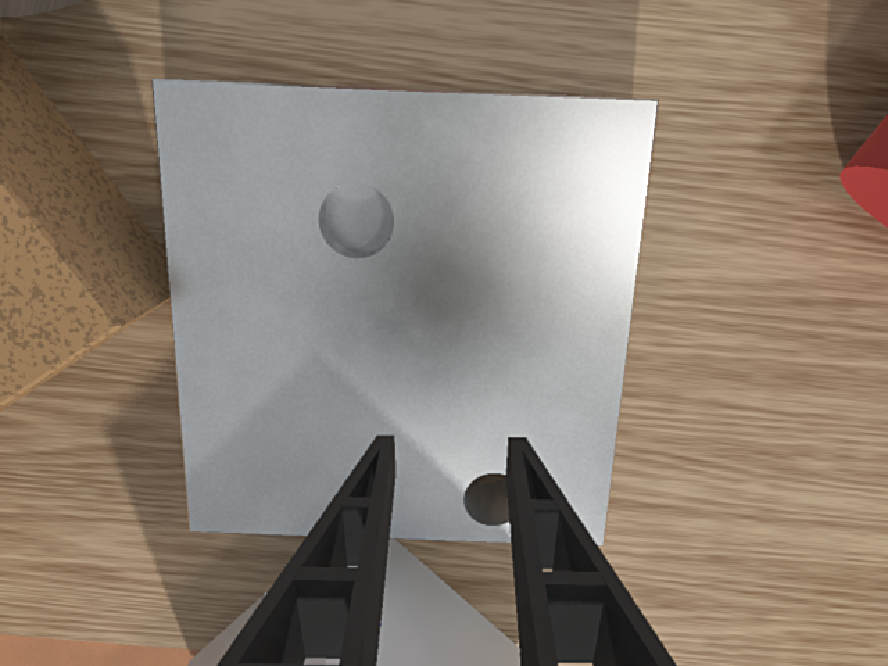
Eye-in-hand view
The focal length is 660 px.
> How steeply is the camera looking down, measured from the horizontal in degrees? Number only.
73
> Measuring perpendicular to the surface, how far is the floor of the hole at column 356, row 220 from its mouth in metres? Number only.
0.01
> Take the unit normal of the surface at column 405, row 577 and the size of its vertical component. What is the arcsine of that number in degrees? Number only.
0
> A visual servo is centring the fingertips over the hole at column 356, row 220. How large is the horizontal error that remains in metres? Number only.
0.04
